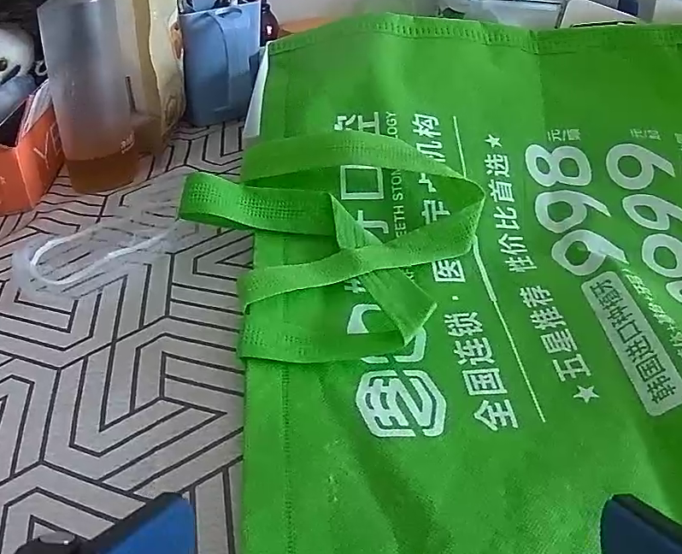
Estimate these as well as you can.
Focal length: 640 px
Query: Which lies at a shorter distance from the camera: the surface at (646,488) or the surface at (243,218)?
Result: Should be the surface at (646,488).
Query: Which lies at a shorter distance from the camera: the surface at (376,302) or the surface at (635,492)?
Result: Should be the surface at (635,492).
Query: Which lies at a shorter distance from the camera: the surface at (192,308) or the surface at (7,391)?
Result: Should be the surface at (7,391).
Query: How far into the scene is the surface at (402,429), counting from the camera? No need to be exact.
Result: 10in or so.
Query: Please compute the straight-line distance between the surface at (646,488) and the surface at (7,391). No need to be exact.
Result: Looks like 12in.
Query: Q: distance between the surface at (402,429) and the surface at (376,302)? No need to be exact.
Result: About 3in.
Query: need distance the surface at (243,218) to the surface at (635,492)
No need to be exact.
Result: Approximately 10in.
